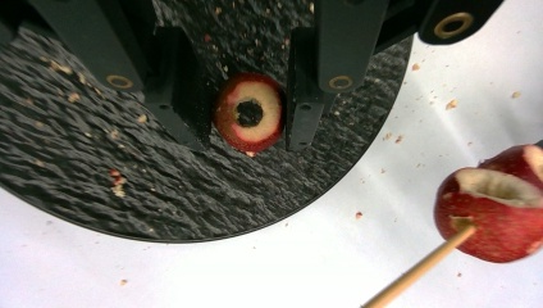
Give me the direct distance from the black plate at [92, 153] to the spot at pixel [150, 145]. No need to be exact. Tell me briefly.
Looks like 24 mm.
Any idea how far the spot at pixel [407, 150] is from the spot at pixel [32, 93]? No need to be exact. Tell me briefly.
Straight line: 196 mm.
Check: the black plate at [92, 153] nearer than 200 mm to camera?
yes
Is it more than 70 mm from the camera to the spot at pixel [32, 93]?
yes
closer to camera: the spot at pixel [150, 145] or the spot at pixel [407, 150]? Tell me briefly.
The spot at pixel [150, 145] is closer.
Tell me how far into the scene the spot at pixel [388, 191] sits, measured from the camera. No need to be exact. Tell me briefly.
It's about 179 mm away.
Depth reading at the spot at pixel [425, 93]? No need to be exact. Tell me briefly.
Its depth is about 170 mm.
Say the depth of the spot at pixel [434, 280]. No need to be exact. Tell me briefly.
Close to 206 mm.
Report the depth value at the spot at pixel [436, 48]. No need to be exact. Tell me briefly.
Somewhere near 165 mm.
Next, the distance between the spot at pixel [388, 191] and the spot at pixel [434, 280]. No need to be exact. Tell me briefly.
They're about 87 mm apart.
